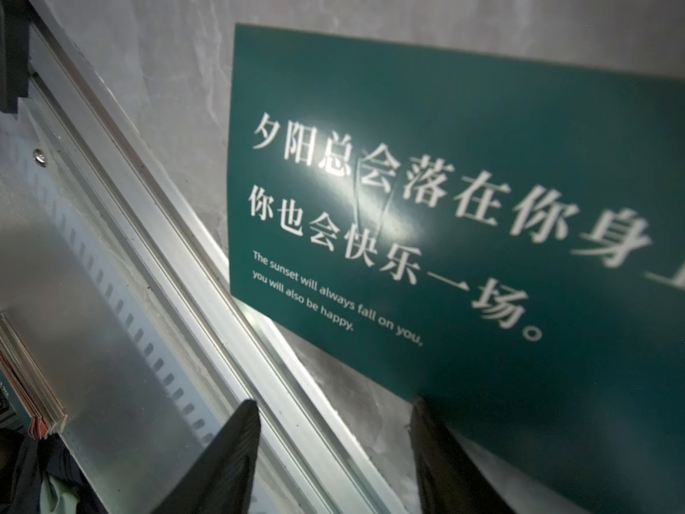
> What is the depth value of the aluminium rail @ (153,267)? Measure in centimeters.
It's roughly 15.1 centimeters from the lens.
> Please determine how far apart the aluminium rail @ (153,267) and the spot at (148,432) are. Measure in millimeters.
That's roughly 157 millimeters.
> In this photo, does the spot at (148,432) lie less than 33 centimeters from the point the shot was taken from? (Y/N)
Y.
